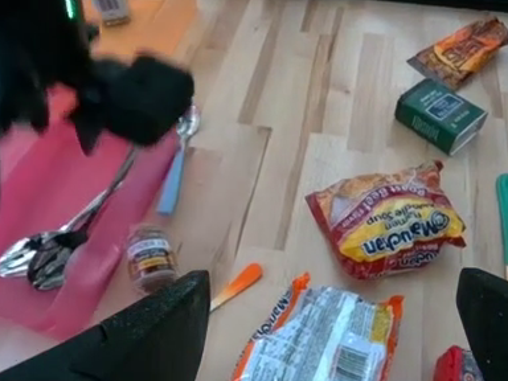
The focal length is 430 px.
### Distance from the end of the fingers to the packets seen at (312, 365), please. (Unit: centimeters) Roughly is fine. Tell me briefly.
Roughly 22 cm.

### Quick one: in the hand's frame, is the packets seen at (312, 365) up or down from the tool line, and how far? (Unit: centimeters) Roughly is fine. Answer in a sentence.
It's 16 cm down.

